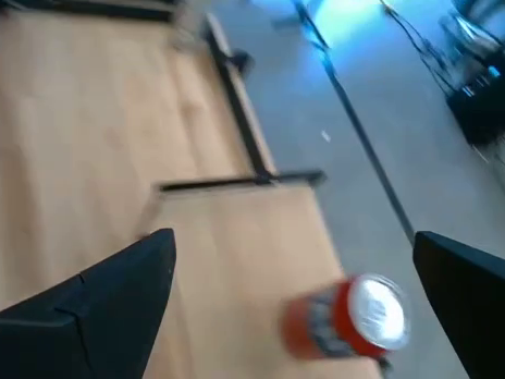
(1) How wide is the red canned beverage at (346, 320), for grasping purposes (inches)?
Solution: It measures about 2.1 in.
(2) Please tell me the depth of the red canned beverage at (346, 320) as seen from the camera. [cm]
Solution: That's 26.2 cm.
